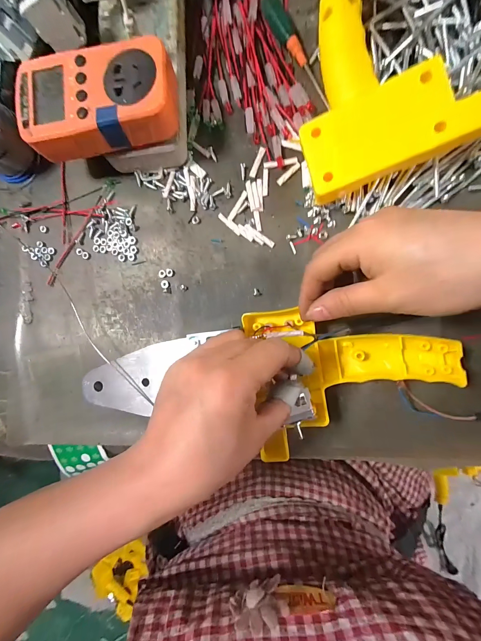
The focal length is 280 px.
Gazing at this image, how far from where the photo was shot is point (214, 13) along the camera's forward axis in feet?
0.92

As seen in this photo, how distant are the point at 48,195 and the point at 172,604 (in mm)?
376

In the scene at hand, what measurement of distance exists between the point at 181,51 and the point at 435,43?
0.21 metres

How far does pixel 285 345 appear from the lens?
0.557 feet

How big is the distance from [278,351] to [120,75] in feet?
0.79

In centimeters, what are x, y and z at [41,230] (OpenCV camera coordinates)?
(-21.2, -9.4, 28.9)

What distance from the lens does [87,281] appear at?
283 millimetres

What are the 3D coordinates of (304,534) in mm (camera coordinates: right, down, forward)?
(57, 194, 244)

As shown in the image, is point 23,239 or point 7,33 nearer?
point 7,33

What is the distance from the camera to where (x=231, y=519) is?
269 mm

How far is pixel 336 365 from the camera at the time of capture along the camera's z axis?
9.20 inches

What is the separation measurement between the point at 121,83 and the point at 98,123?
3.4 cm

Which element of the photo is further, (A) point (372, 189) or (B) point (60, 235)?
(B) point (60, 235)

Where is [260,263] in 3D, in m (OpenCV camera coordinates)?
(0.017, -0.051, 0.266)

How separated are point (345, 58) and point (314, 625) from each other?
0.39 m

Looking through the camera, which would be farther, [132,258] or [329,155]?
[132,258]

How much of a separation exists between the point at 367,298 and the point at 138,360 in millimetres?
195

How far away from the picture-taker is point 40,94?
0.23 meters

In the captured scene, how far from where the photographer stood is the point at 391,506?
35.1 centimetres

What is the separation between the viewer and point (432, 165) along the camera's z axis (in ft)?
0.81

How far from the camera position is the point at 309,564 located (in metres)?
0.21
